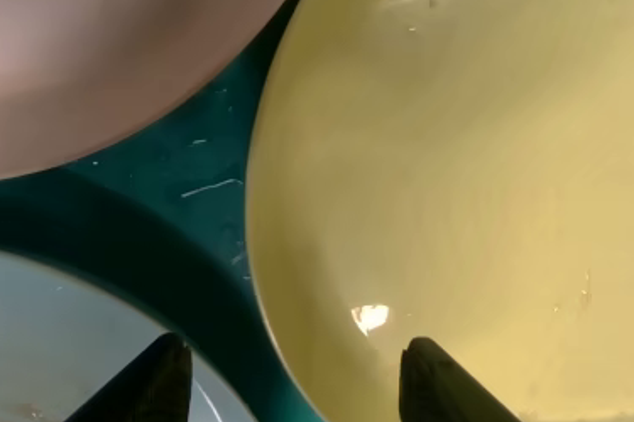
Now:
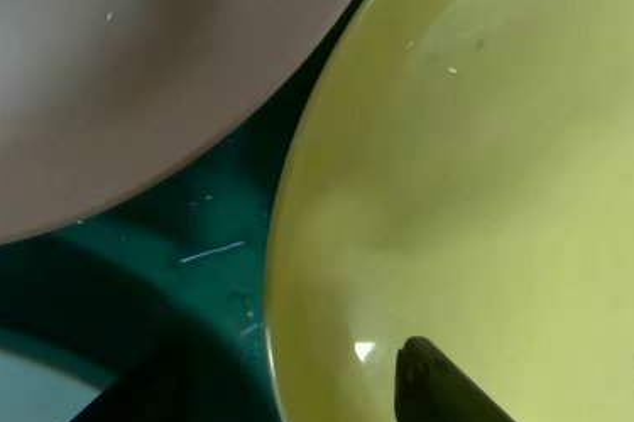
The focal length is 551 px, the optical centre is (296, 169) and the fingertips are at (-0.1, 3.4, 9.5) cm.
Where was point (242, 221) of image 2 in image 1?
[233, 160]
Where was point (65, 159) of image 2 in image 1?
[79, 104]
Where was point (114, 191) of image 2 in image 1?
[117, 129]
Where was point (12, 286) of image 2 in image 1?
[37, 215]
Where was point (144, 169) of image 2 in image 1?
[144, 109]
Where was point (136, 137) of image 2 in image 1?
[137, 84]
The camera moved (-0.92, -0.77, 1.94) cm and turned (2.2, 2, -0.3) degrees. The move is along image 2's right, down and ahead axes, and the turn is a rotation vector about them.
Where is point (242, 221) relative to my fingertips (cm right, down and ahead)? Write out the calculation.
In image 1: (233, 160)
Lens distortion: small
With the camera's turn undone = (233, 160) rotated by (-2.2, -2, 0.3) degrees = (213, 181)
Shift in y = 181 - 221 = -40 px
Pixels from centre = 181 - 169 = 12 px
Depth = (focal length * move down - pixels from centre * move ahead) / shift = (551 * (-0.77) - 12 * 1.94) / (-40) = (-424.27 - 23.28) / (-40) = -447.55 / (-40) = 11.2 cm
Right of the camera = (x - centre x) * depth / focal length = (242 - 296) * 11.2 / 551 = -1.1 cm
Down from the camera = (y - centre y) * depth / focal length = (221 - 169) * 11.2 / 551 = 1.1 cm
Offset = (right, down, depth) - fingertips = (-1.1, 1.1, 11.2) - (-0.1, 3.4, 9.5) = (-1.0, -2.3, 1.7) cm
If I closed now, would that point be between the fingertips? no
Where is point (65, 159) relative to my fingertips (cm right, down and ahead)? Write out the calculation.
In image 1: (79, 104)
Lens distortion: small
With the camera's turn undone = (79, 104) rotated by (-2.2, -2, 0.3) degrees = (58, 123)
Shift in y = 123 - 159 = -36 px
Pixels from centre = 123 - 169 = -46 px
Depth = (focal length * move down - pixels from centre * move ahead) / shift = (551 * (-0.77) - (-46) * 1.94) / (-36) = (-424.27 - (-89.24)) / (-36) = -335.03 / (-36) = 9.3 cm
Right of the camera = (x - centre x) * depth / focal length = (65 - 296) * 9.3 / 551 = -3.9 cm
Down from the camera = (y - centre y) * depth / focal length = (159 - 169) * 9.3 / 551 = -0.2 cm
Offset = (right, down, depth) - fingertips = (-3.9, -0.2, 9.3) - (-0.1, 3.4, 9.5) = (-3.8, -3.6, -0.2) cm
If I closed now, would that point be between the fingertips? no
